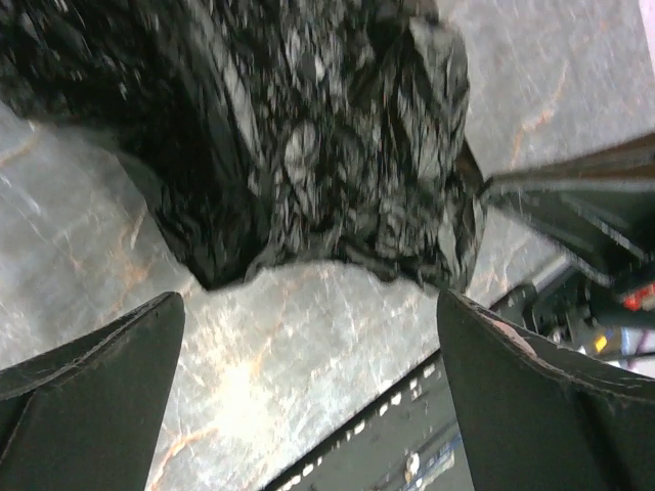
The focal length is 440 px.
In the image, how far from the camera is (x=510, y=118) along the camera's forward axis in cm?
37.6

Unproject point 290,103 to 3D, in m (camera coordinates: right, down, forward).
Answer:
(-0.015, -0.056, 0.174)

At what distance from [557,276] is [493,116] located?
15.4 centimetres

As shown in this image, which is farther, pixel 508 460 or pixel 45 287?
pixel 45 287

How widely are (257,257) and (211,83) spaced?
0.222ft

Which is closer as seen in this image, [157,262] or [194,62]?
[194,62]

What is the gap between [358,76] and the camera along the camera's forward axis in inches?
7.26

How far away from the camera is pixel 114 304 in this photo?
0.662 feet

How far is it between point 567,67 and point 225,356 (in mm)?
418

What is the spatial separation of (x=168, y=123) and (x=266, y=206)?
4.6cm

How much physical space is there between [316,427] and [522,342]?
0.621 ft

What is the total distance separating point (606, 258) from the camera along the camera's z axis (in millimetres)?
230

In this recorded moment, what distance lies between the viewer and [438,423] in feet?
1.026

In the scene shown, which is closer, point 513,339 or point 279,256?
point 513,339

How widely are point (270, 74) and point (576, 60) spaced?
398 mm

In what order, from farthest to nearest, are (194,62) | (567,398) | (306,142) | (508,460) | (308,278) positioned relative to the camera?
(308,278)
(306,142)
(194,62)
(508,460)
(567,398)

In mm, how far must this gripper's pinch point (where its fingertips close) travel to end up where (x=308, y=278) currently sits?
112

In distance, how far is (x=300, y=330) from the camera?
0.256 m

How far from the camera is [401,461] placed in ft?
0.961

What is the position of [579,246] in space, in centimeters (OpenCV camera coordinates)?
(13.1, 0.0, 23.2)

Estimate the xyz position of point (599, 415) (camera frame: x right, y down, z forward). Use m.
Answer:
(0.040, 0.025, 0.065)

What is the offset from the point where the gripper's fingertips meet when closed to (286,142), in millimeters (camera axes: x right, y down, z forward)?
(-10, -59, 24)

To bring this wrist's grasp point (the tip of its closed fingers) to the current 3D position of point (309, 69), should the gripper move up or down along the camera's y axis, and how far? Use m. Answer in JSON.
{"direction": "up", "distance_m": 0.089}

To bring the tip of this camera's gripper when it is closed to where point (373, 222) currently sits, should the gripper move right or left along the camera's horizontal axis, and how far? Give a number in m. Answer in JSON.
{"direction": "right", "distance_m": 0.030}

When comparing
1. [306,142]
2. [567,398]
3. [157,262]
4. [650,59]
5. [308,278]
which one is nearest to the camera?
[567,398]

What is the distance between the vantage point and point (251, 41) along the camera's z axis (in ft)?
0.530

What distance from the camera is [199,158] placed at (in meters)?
0.154
